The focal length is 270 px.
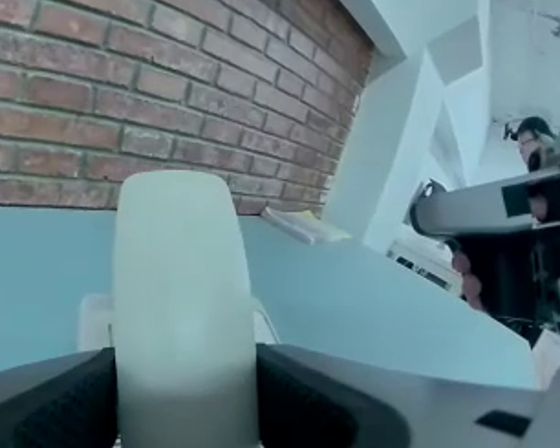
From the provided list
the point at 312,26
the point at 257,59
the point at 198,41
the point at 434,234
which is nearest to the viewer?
the point at 434,234

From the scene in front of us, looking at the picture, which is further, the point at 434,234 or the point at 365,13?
the point at 365,13

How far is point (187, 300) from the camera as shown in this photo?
0.269 feet

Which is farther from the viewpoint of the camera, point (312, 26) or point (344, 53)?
point (344, 53)

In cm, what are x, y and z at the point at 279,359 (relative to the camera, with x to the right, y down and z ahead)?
(0.1, 4.2, 8.4)

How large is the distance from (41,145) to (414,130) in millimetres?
1160

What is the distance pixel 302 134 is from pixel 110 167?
23.03 inches

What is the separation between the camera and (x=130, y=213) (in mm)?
83

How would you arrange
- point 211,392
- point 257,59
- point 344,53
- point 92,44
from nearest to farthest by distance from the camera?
point 211,392
point 92,44
point 257,59
point 344,53

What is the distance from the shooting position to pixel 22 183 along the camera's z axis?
1.043 ft

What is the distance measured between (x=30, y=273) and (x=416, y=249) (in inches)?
56.66

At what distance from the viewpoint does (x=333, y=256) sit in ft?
2.392

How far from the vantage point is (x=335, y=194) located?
3.601 ft

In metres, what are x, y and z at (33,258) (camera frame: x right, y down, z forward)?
(-0.303, 0.049, 0.255)

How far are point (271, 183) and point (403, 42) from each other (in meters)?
0.657

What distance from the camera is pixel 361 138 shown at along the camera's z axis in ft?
3.414

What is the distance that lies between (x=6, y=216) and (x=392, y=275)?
89.6 centimetres

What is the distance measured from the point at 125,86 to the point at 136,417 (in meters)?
0.500

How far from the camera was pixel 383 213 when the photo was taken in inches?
42.95

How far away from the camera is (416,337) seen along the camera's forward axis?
51.1cm

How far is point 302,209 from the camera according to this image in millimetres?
1021

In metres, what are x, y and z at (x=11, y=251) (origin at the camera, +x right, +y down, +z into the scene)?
(-0.332, 0.040, 0.241)

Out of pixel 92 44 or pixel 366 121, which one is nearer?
pixel 92 44
